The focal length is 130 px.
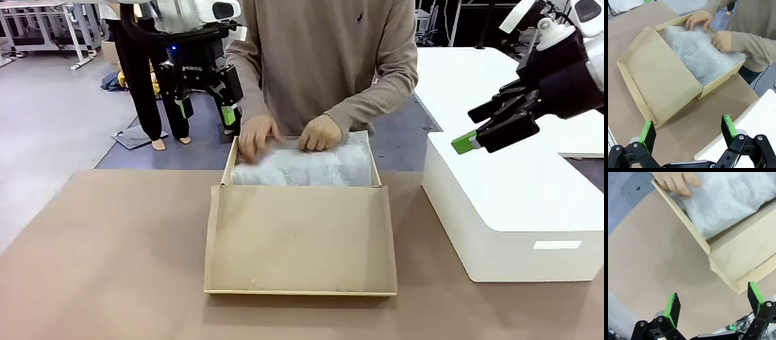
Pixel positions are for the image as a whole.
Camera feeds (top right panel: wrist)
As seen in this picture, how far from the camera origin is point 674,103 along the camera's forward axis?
1.325 ft

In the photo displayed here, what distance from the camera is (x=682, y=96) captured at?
39.4 cm

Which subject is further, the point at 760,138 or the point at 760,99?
the point at 760,99

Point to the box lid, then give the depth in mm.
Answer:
[662, 80], 430 mm

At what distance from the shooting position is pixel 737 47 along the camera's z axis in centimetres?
43.2

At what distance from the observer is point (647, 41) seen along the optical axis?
474 mm

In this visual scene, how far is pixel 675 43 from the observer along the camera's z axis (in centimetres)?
48.7

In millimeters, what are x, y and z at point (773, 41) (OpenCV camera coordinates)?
(306, -159, 387)

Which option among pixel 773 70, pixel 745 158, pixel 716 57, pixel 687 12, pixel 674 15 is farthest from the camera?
pixel 687 12

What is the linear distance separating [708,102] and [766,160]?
16.47 inches

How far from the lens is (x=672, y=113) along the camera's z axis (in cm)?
39.6

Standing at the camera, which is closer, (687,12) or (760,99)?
(760,99)

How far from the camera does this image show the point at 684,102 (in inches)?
15.12

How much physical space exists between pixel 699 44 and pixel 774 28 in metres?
0.328

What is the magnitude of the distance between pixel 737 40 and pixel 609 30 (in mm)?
724

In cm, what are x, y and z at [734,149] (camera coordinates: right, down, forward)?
(3.1, 4.8, 8.1)

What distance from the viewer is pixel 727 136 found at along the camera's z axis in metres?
0.113

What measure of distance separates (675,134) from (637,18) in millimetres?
710
